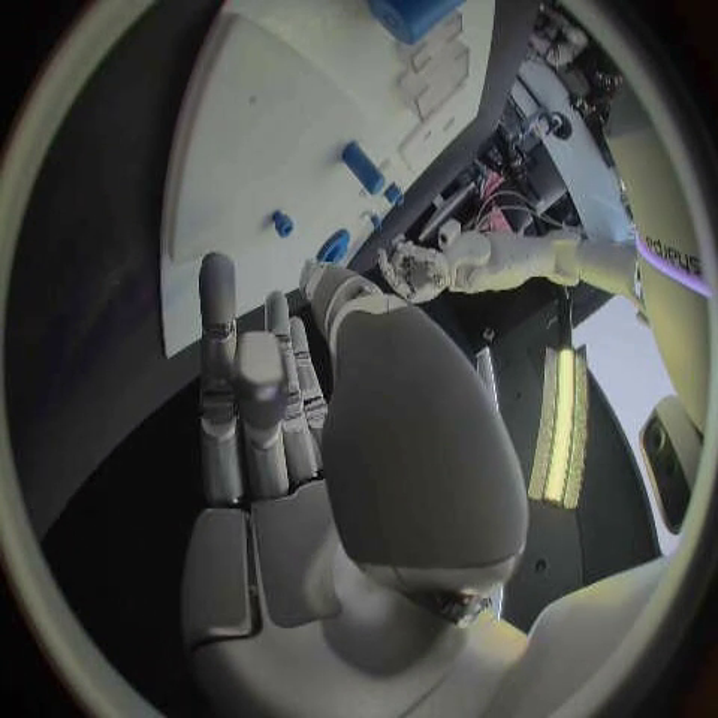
Looking at this photo, what's the depth of the blue peg at 362,166? I need it in centimetres. Answer in a sentence.
=> The blue peg at 362,166 has a depth from the camera of 13.4 cm.
